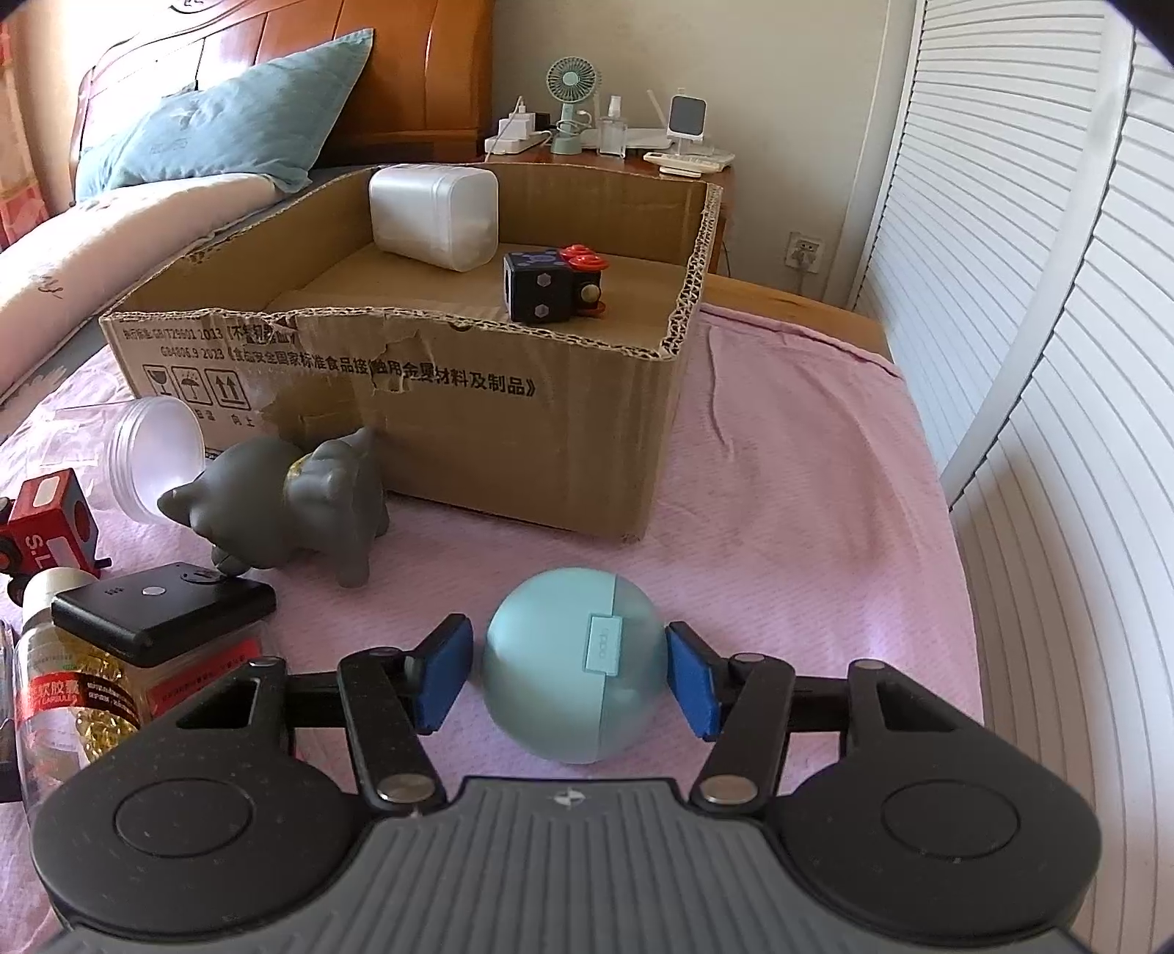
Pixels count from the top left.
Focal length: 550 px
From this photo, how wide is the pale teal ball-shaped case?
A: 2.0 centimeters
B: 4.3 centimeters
B
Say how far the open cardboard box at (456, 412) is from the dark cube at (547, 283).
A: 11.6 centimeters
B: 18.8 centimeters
A
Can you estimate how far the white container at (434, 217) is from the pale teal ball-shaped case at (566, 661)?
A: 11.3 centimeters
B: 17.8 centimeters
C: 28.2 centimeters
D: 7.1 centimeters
C
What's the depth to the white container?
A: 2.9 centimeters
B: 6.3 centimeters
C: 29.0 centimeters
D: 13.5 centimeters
C
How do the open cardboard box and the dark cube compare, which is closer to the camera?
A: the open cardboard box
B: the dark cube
A
